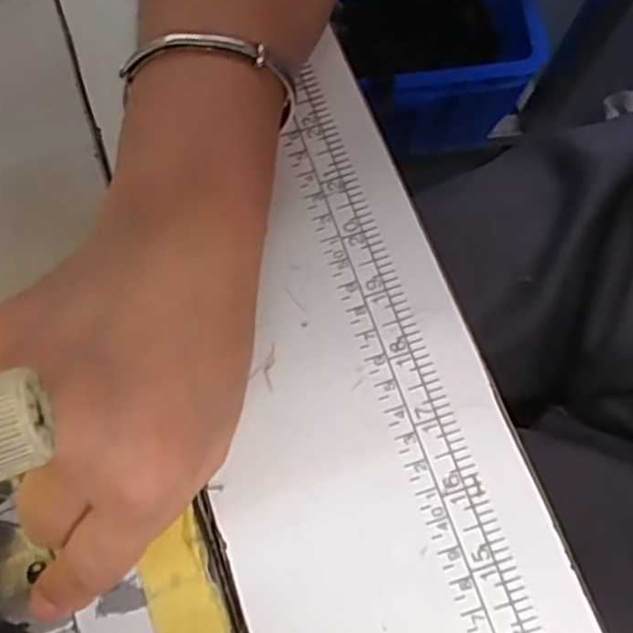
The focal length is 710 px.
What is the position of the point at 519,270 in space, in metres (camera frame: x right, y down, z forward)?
(0.122, -0.029, 0.444)

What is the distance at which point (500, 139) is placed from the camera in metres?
0.97

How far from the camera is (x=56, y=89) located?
0.30 meters

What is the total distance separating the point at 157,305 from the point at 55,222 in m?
0.11

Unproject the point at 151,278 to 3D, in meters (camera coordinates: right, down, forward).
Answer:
(-0.048, -0.011, 0.202)

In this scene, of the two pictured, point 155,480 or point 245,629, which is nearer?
point 155,480

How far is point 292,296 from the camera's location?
0.28 metres

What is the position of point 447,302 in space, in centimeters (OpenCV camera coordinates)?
(4.9, -0.5, 27.6)

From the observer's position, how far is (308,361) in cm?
26.7

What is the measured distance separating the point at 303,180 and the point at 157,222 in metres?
0.09

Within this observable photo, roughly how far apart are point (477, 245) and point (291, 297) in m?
0.21

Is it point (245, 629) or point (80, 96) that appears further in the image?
point (80, 96)

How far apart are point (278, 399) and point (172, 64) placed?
0.12 meters

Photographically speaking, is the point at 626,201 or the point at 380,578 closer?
the point at 380,578

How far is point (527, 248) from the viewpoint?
44.9cm

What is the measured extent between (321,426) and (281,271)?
61 mm

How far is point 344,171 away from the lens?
0.29 meters

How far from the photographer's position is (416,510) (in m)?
0.26

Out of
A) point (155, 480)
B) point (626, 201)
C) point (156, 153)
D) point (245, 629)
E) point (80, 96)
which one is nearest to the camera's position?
point (155, 480)

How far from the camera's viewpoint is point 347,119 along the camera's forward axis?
294 millimetres

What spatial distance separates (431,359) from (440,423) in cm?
2.4

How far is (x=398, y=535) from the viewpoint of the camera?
0.25 m

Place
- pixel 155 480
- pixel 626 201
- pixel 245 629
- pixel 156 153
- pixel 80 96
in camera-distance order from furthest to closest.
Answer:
1. pixel 626 201
2. pixel 80 96
3. pixel 245 629
4. pixel 156 153
5. pixel 155 480
